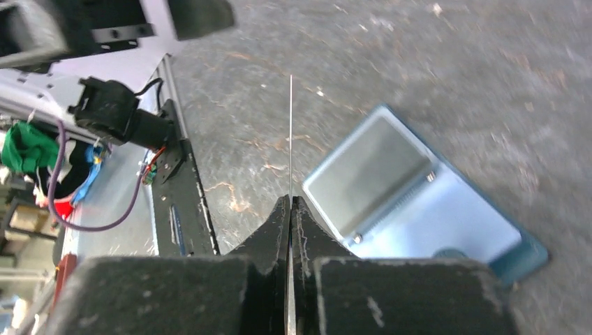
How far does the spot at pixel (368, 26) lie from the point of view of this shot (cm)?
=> Looks like 30.6 cm.
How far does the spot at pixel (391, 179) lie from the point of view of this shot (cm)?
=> Looks like 21.9 cm.
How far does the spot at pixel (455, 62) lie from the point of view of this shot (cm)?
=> Looks like 23.1 cm.
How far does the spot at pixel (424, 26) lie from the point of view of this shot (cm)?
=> Looks like 26.0 cm.
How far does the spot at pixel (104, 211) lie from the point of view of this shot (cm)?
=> Looks like 68.6 cm.
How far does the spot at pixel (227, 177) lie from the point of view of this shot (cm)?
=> Looks like 39.2 cm.
